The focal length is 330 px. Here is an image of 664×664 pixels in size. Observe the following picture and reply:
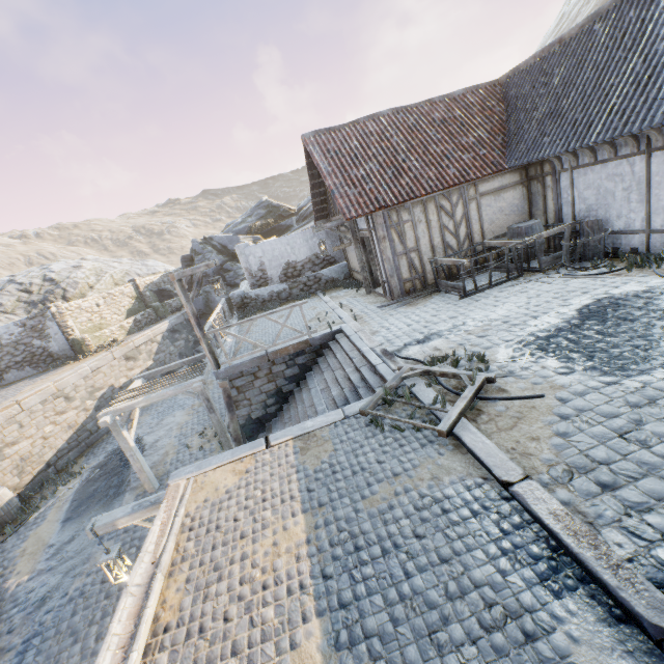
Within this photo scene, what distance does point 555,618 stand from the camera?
2.46 metres

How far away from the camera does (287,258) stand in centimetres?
1627

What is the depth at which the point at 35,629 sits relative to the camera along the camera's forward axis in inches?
292

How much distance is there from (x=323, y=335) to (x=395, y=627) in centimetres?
781

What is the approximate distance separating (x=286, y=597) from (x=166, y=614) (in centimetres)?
130

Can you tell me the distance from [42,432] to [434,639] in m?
17.2

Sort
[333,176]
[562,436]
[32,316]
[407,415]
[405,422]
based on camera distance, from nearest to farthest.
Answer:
[562,436] < [405,422] < [407,415] < [333,176] < [32,316]

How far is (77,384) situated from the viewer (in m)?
15.5

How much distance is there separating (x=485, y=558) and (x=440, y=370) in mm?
3145

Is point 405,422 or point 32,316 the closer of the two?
point 405,422

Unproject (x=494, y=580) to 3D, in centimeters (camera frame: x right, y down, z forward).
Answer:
(137, 210, 281)

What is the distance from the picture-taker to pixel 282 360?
10203 mm

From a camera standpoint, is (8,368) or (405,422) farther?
(8,368)

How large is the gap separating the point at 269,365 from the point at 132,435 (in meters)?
5.07

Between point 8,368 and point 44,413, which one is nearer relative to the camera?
point 44,413

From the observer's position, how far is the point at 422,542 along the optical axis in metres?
3.29

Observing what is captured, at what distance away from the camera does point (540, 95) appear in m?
10.0

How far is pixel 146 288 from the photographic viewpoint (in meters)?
24.2

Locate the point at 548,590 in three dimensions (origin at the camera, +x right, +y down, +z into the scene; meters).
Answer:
(1.72, 2.05, 2.63)

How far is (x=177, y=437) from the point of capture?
13.8 m

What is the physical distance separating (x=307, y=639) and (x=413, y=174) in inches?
437

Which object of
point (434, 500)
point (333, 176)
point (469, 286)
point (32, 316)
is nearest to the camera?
point (434, 500)

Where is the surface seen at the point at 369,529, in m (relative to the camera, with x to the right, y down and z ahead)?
(0.41, 2.13, 3.59)
